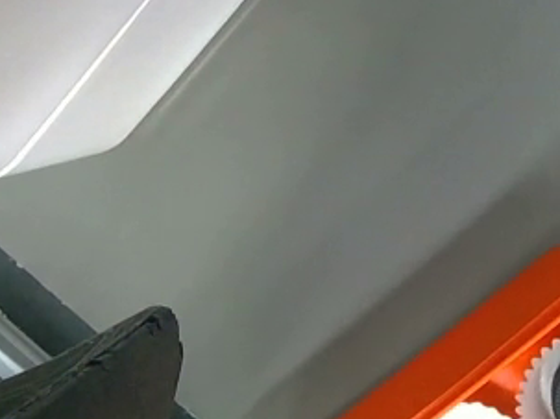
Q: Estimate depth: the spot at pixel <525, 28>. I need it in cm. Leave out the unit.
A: 25.6
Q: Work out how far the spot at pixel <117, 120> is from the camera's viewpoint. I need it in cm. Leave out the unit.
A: 27.3
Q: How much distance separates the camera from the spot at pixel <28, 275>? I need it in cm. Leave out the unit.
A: 32.6
